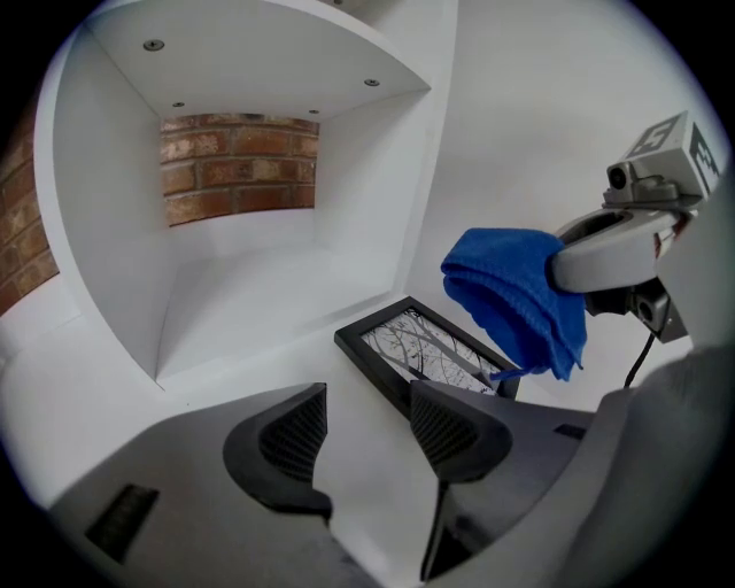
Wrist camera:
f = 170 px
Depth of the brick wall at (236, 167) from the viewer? Around 0.24 meters
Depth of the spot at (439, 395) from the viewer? Around 0.06 meters
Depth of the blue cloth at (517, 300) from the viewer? Around 0.08 meters
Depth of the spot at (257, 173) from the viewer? Around 0.28 meters
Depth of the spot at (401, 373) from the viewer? Around 0.13 meters
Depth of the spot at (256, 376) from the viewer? Around 0.11 meters
